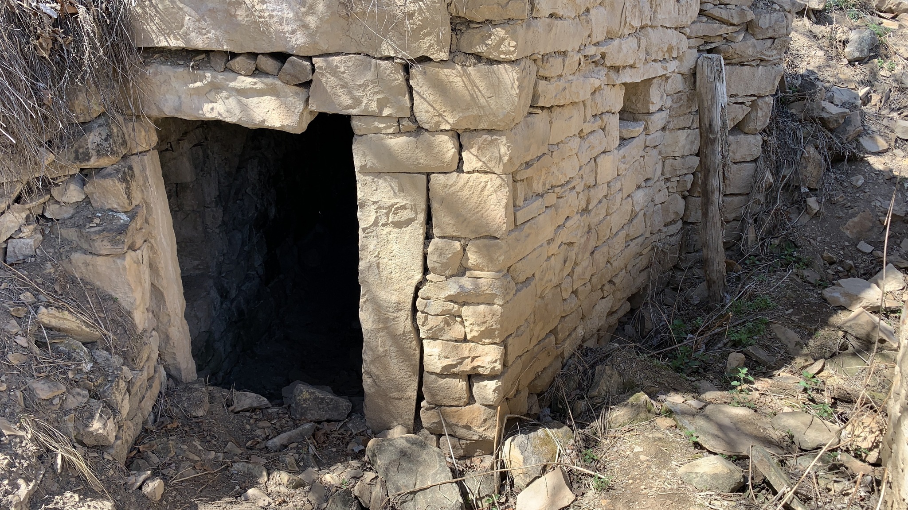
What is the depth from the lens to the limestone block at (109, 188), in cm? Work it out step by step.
Opposite edges: (86, 193), (134, 170)
Real size across the view ≈ 25.8 cm
Size in the image = sqrt((134 - 86)^2 + (193 - 170)^2) = 53 px
Focal length ≈ 670 px
Depth = focal length * real size / size in the image = 670 * 25.8 / 53 = 326.2 cm
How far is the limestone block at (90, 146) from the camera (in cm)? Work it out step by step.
Opposite edges: (107, 114), (63, 163)
Real size across the view ≈ 31.3 cm
Size in the image = sqrt((107 - 63)^2 + (163 - 114)^2) = 66 px
Depth = focal length * real size / size in the image = 670 * 31.3 / 66 = 317.7 cm
